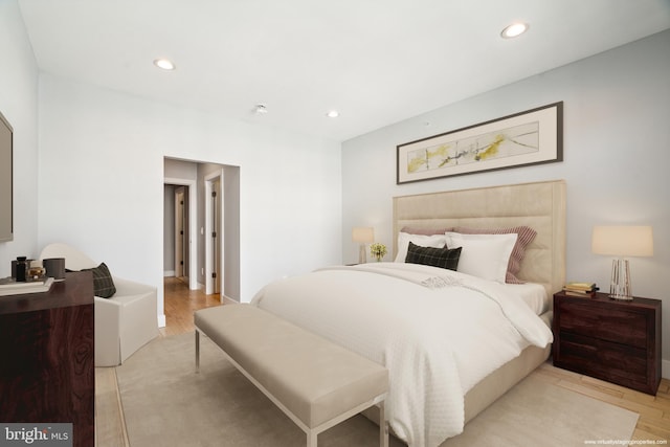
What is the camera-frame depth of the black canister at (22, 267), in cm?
152.1
